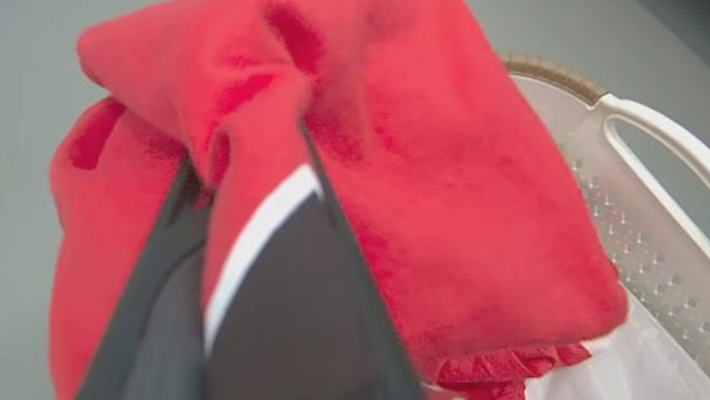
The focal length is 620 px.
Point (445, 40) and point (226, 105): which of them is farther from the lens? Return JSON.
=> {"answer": "point (445, 40)"}
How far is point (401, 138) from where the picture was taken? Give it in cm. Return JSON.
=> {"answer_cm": 12.0}
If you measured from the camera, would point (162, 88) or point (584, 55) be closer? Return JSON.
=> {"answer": "point (162, 88)"}
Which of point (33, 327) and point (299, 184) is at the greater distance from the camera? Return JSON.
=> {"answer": "point (33, 327)"}
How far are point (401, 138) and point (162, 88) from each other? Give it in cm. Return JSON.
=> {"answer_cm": 4.9}
